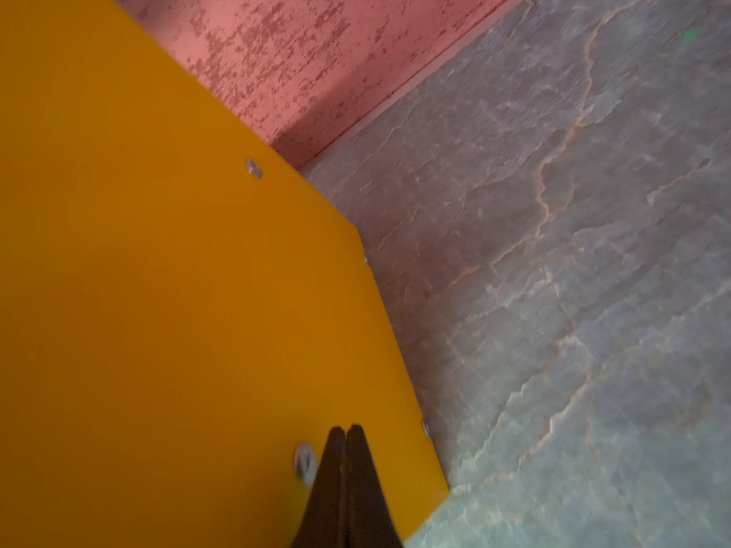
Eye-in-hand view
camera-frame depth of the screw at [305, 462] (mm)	99
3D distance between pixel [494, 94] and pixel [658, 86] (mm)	99
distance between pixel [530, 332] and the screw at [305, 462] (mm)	164
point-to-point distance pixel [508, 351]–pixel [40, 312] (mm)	220
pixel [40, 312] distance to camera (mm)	55
